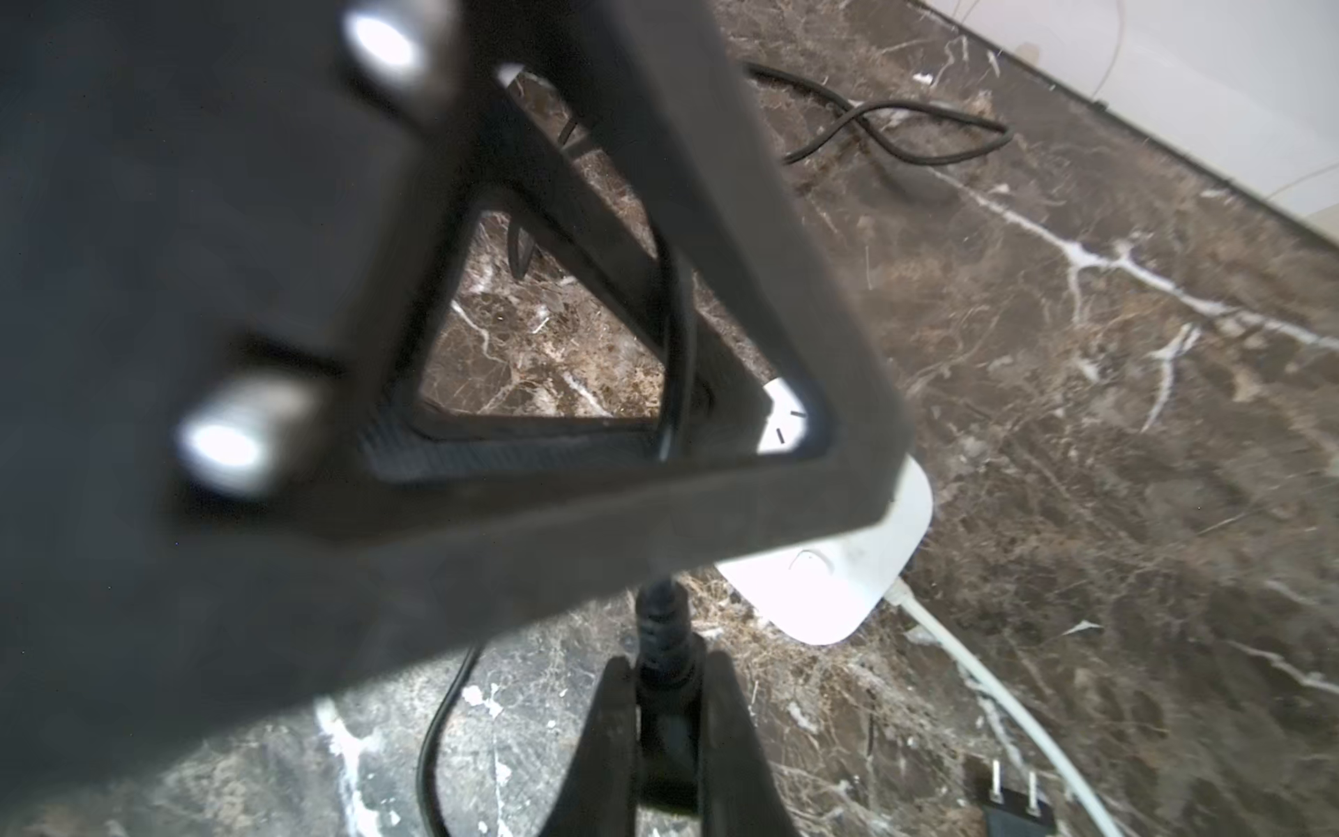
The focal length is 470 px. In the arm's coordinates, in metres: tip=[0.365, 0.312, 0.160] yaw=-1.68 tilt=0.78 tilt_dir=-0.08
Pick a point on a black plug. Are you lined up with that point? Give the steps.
Black plug: at (662, 725)
Spot straight below the gripper: (670, 683)
Error right in the image ≈ -0.002 m
Error up in the image ≈ -0.003 m
Image right, in the arm's axes = (cos(yaw), sin(yaw)) = (cos(-1.68), sin(-1.68)) = (-0.109, -0.994)
Image up, in the arm's axes = (-sin(yaw), cos(yaw)) = (0.994, -0.109)
Move = error right × image right + error up × image up = -0.002 × (-0.109, -0.994) + (-0.003) × (0.994, -0.109) = (-0.003, 0.002) m
Target = tip + move = (0.365, 0.312) + (-0.003, 0.002) = (0.362, 0.314) m
Distance to move = √((-0.003)² + 0.002²) = 0.004 m
Lined up (within 0.02 m)? 0.004 < 0.02, so yes
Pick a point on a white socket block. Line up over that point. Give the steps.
White socket block: at (833, 572)
Spot straight below the gripper: (670, 683)
Error right in the image ≈ 0.069 m
Error up in the image ≈ 0.023 m
Image right, in the arm's axes = (cos(yaw), sin(yaw)) = (cos(-1.68), sin(-1.68)) = (-0.109, -0.994)
Image up, in the arm's axes = (-sin(yaw), cos(yaw)) = (0.994, -0.109)
Move = error right × image right + error up × image up = 0.069 × (-0.109, -0.994) + 0.023 × (0.994, -0.109) = (0.015, -0.071) m
Target = tip + move = (0.365, 0.312) + (0.015, -0.071) = (0.380, 0.241) m
Distance to move = √(0.015² + (-0.071)²) = 0.073 m
Lined up already (within 0.02 m)? 0.073 ≥ 0.02, so no
